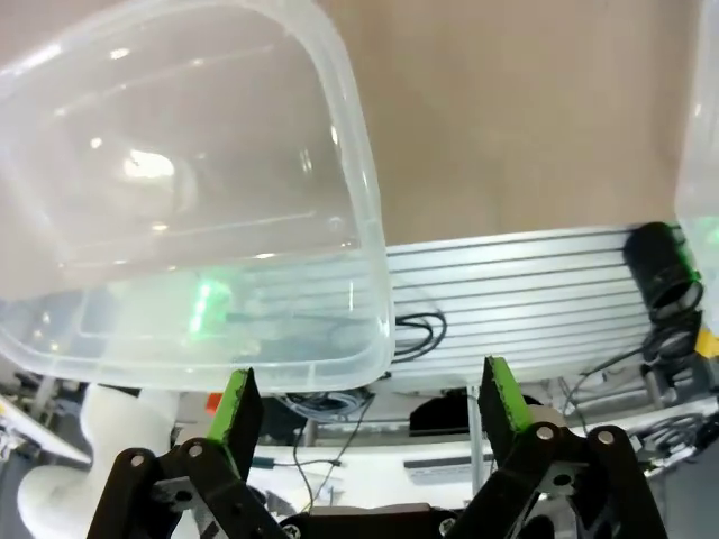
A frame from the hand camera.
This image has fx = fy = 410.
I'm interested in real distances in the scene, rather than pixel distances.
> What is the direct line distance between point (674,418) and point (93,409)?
96 centimeters
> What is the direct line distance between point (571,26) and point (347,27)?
11 centimeters
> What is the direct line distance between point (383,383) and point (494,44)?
62 centimeters
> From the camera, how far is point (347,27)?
17 centimeters
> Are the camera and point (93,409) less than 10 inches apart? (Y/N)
N
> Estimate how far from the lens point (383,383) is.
71 centimeters
